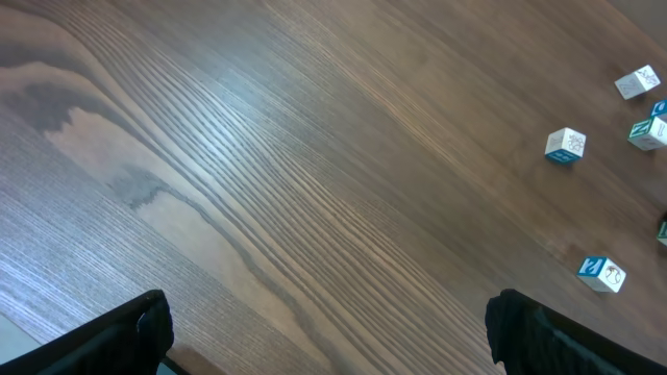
| the baseball cube at (600,274) lateral displacement | 31.1 cm right. |
| the baseball cube at (600,274) distance along gripper axis | 23.7 cm. |
